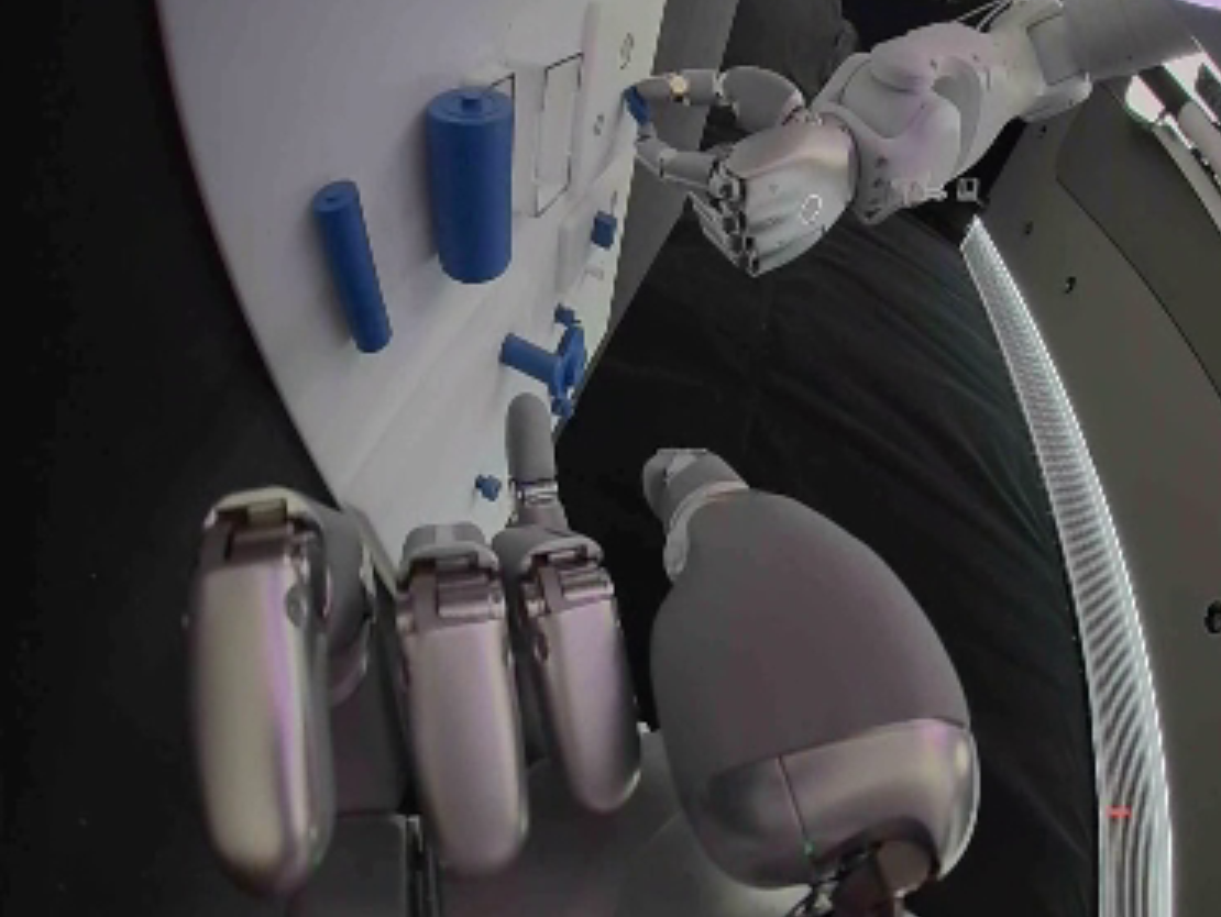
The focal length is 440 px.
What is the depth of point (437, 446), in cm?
21.3
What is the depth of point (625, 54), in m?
0.27
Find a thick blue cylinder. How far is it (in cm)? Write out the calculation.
Pixel: (466, 133)
Edges: (470, 90), (470, 282)
Size in pixels = 282 - 90 = 192 px
Real size: about 6.1 cm
Distance = focal length * real size / size in pixels = 440 * 6.1 / 192 = 14.0 cm
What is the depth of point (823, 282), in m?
1.67
